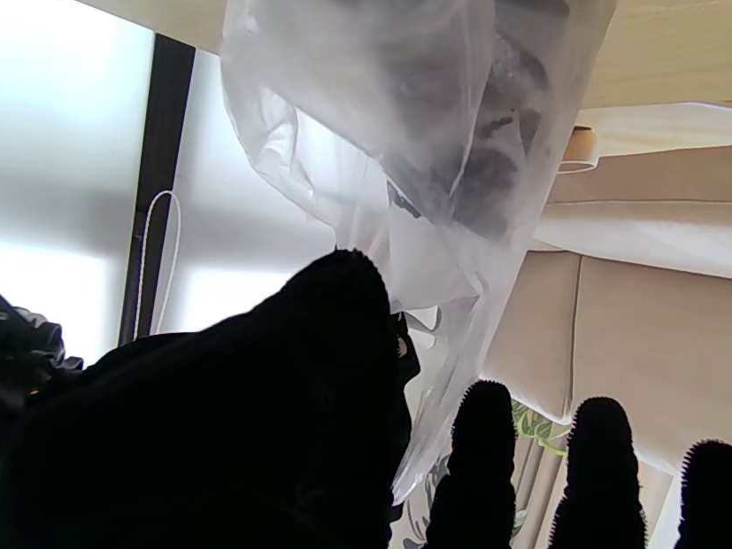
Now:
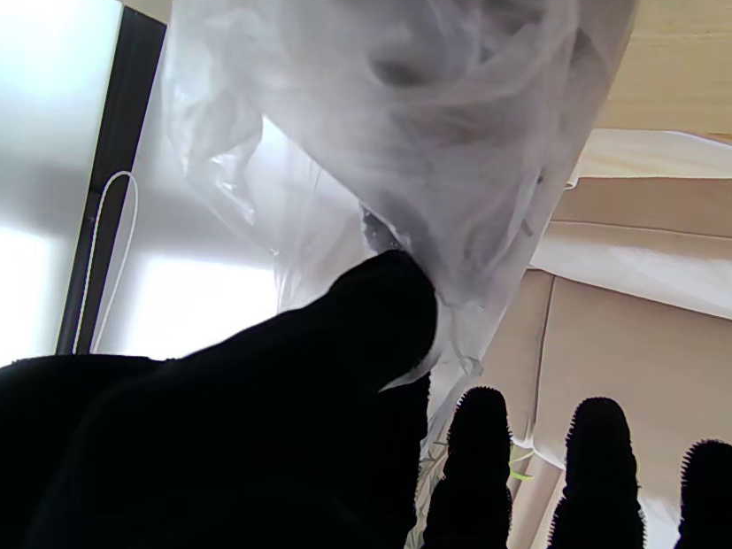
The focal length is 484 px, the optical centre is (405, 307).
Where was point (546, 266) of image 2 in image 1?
[572, 247]
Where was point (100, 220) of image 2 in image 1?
[147, 238]
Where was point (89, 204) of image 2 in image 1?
[137, 223]
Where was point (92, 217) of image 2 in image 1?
[140, 235]
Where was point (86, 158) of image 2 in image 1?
[130, 181]
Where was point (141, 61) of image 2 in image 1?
[172, 88]
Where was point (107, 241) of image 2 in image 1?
[155, 256]
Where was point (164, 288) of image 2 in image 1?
[209, 298]
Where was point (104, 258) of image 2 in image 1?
[152, 272]
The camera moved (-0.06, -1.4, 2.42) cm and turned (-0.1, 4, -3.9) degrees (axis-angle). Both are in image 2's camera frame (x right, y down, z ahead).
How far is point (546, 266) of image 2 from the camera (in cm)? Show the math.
Match in image 1: (572, 247)
Lens distortion: small
With the camera's turn undone = (572, 247) rotated by (0.1, -4, 3.9) degrees = (539, 258)
Shift in y = 258 - 266 = -8 px, too small to triangulate
Depth by eye ~ 61.8 cm
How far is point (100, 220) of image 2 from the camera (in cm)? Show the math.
Match in image 1: (147, 238)
Lens distortion: small
With the camera's turn undone = (147, 238) rotated by (0.1, -4, 3.9) degrees = (107, 215)
Shift in x = 107 - 100 = 7 px, too small to triangulate
Depth by eye ~ 84.3 cm
